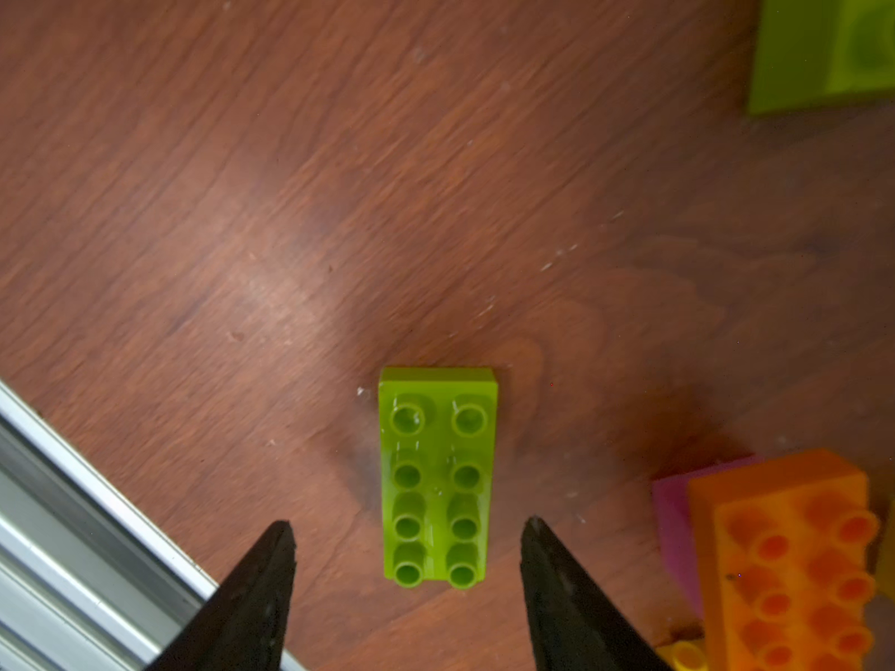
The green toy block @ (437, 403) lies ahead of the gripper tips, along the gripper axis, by 2.0 cm.
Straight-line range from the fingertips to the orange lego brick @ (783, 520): 8.5 cm.
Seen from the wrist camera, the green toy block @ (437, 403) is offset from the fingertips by 0.7 cm to the right.
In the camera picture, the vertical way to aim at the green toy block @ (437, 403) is up.
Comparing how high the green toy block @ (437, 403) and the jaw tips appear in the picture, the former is higher.
